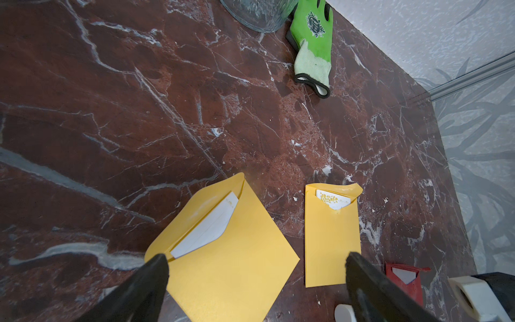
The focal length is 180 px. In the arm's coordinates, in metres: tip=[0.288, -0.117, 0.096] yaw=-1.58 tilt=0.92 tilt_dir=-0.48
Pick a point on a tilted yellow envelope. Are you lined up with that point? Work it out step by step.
Tilted yellow envelope: pixel (231, 264)
Going straight down, the gripper lands at: (210, 246)
Gap right in the picture: about 0.021 m
Gap up in the picture: about -0.016 m
Picture right, in the arm's axes = (cos(yaw), sin(yaw)) = (cos(-1.58), sin(-1.58)) = (-0.009, -1.000)
Picture up, in the arm's axes = (-sin(yaw), cos(yaw)) = (1.000, -0.009)
Move = gap right * picture right + gap up * picture up = 0.021 * (-0.009, -1.000) + (-0.016) * (1.000, -0.009) = (-0.016, -0.021) m
New position = tip + move = (0.288, -0.117) + (-0.016, -0.021) = (0.272, -0.138) m
Distance to move = sqrt((-0.016)^2 + (-0.021)^2) = 0.026 m
Lined up (within 0.02 m)? 0.026 >= 0.02, so no
